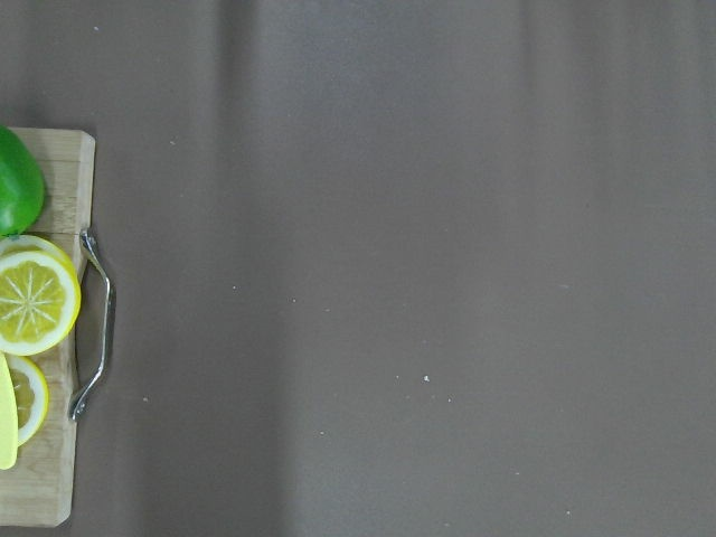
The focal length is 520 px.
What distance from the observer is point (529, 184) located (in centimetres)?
34.2

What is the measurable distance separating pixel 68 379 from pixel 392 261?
0.21 m

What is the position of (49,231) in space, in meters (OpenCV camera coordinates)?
(-0.188, -0.022, 0.313)

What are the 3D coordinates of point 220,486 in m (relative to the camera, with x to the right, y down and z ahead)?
(-0.086, 0.137, 0.323)

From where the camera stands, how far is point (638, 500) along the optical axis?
330 mm

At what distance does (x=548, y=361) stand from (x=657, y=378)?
72mm

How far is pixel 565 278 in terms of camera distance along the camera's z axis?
33.8 centimetres

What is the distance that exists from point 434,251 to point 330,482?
0.528ft

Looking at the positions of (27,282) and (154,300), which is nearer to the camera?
(27,282)

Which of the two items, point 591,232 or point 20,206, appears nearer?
point 20,206

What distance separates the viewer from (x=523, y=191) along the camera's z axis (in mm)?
341

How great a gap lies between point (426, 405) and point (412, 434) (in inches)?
0.81

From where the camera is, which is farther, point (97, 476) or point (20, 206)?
point (97, 476)

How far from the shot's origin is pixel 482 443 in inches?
12.99

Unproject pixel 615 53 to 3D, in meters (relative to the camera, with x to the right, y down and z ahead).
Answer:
(0.174, -0.145, 0.350)

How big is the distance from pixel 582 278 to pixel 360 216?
0.15 m

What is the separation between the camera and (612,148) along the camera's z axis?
345mm

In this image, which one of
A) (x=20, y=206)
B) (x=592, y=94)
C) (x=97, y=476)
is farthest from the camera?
(x=592, y=94)

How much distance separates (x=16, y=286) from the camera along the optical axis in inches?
11.63

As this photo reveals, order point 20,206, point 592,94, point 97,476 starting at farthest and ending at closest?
point 592,94
point 97,476
point 20,206

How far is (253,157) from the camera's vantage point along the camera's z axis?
13.26 inches

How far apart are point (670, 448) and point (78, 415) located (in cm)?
37.4

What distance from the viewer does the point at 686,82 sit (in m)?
0.35
